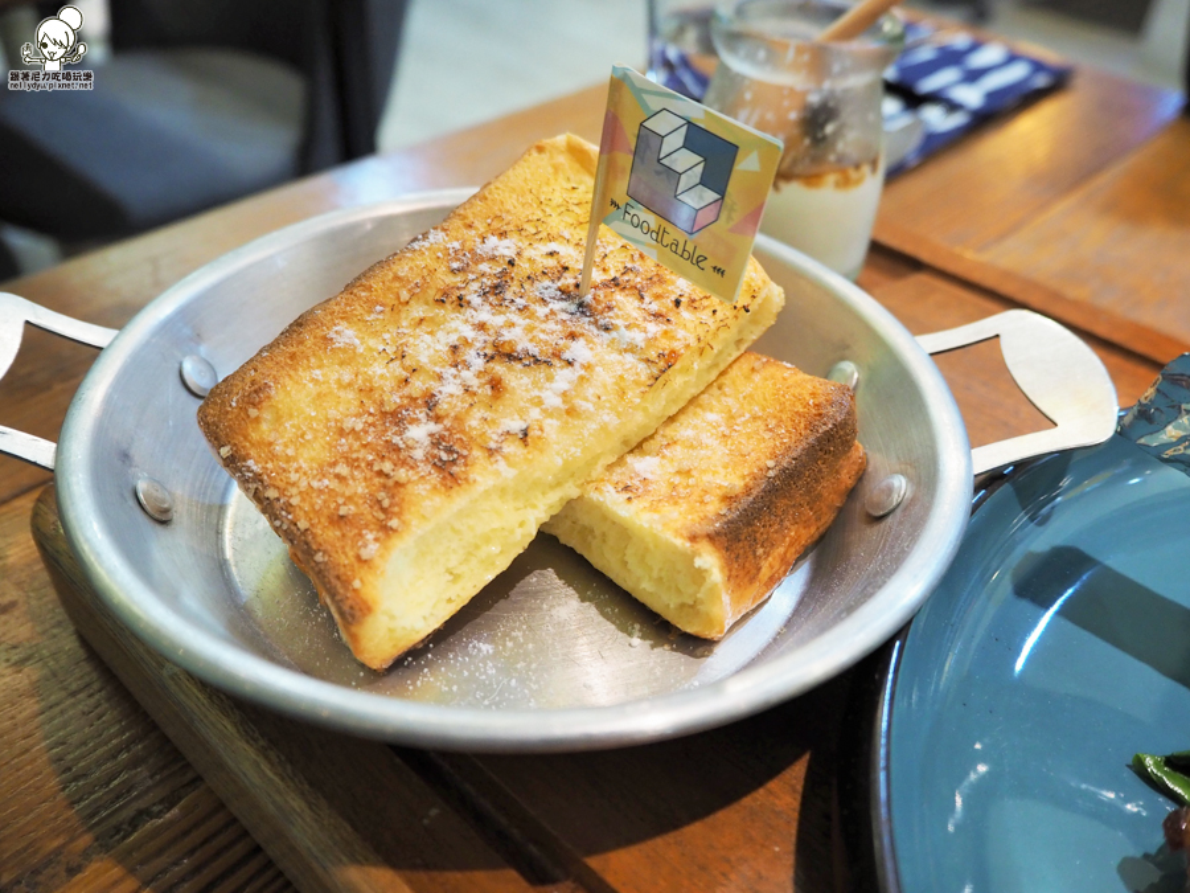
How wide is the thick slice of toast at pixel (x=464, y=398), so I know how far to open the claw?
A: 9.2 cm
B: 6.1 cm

B

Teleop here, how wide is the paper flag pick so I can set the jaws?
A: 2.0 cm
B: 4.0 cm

B

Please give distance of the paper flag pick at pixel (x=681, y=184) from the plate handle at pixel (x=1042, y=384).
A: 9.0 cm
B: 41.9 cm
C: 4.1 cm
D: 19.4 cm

A

